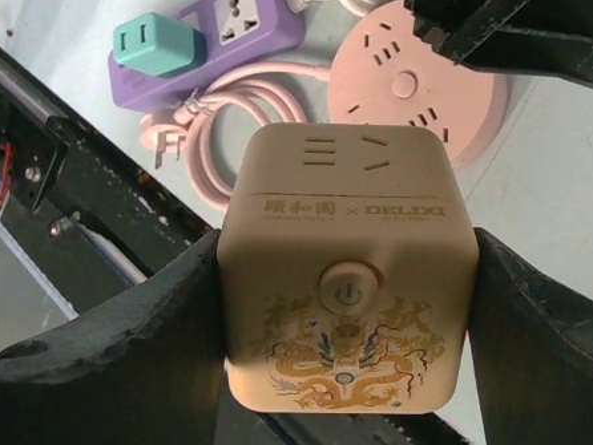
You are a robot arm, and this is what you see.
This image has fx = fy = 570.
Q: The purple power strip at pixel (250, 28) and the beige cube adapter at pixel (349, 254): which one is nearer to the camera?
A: The beige cube adapter
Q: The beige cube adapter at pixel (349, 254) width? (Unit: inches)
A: 2.1 inches
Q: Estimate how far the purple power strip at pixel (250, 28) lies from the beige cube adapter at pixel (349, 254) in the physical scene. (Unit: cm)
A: 28.8 centimeters
